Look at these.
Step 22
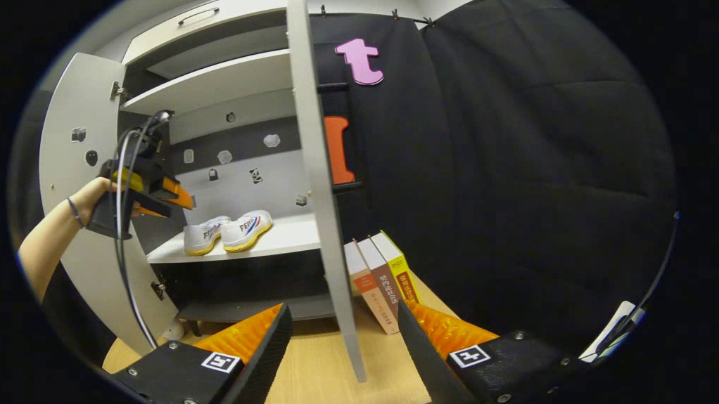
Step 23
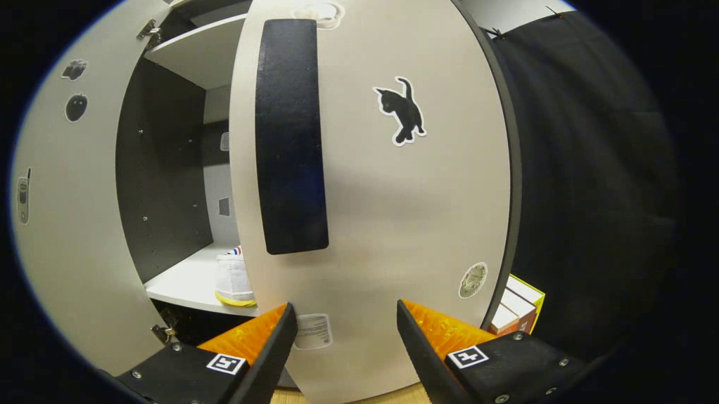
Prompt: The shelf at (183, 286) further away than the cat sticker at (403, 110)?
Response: Yes.

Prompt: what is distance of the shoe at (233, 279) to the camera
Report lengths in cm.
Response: 20.3 cm.

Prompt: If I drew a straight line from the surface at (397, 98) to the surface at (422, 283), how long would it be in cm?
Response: 17.6 cm.

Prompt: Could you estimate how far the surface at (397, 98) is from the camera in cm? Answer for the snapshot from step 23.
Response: 15.2 cm.

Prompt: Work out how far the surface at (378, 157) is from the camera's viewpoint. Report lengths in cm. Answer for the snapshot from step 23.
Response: 15.5 cm.

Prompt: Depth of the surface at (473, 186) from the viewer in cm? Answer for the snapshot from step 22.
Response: 87.9 cm.

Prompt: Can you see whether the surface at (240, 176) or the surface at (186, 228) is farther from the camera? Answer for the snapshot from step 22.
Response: The surface at (240, 176).

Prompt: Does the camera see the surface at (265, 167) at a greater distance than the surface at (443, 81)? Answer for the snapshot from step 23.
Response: No.

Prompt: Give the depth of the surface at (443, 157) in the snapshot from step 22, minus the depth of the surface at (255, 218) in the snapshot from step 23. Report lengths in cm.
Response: 75.9 cm.

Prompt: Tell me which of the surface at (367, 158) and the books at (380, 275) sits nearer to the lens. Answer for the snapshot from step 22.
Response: The books at (380, 275).

